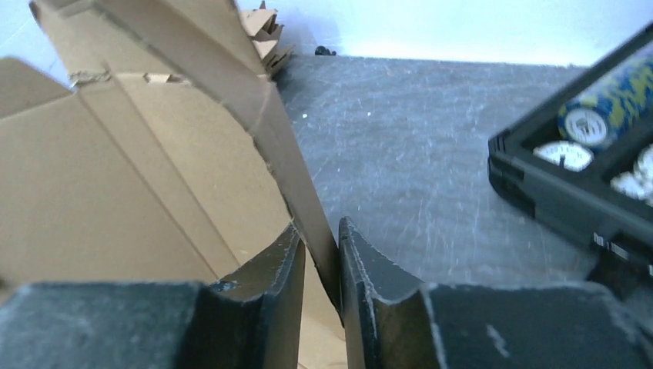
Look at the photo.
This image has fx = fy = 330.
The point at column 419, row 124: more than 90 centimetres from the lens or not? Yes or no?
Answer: no
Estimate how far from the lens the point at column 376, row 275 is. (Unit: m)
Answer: 0.082 metres
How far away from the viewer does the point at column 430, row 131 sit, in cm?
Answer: 35.4 centimetres
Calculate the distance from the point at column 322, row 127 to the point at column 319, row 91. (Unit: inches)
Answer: 3.8 inches
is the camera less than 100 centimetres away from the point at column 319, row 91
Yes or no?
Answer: yes
